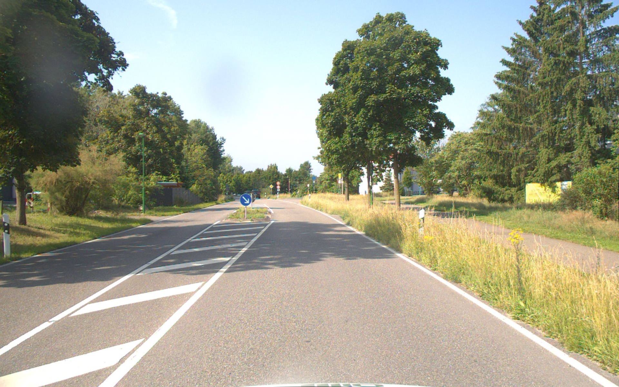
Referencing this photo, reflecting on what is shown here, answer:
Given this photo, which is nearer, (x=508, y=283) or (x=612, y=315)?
(x=612, y=315)

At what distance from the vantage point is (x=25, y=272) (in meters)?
10.7

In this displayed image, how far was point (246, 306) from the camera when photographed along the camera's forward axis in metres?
7.16

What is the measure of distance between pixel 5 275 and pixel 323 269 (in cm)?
636

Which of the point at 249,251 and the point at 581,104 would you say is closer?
the point at 249,251

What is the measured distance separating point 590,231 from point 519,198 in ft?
74.9

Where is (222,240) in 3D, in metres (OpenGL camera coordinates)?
(-2.93, -1.52, -16.50)

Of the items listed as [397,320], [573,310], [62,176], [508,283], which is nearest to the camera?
[573,310]

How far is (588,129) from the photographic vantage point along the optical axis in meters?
33.7

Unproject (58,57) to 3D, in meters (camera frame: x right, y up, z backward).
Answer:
(-7.15, 3.55, -14.55)

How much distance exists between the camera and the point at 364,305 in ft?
23.4

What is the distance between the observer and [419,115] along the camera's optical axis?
2472cm

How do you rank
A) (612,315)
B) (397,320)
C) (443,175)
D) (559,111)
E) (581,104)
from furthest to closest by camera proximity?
1. (443,175)
2. (559,111)
3. (581,104)
4. (397,320)
5. (612,315)

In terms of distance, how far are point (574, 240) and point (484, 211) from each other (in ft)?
45.5

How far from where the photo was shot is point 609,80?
3342cm

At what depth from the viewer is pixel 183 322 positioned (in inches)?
245

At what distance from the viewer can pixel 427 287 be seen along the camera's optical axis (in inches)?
341

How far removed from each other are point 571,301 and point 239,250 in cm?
925

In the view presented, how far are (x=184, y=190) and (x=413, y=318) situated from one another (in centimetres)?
5002

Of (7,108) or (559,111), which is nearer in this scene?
(7,108)

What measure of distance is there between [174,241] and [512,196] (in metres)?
29.2

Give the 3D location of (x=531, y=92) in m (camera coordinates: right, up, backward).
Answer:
(15.73, 6.74, -37.71)

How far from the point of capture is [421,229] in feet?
38.6
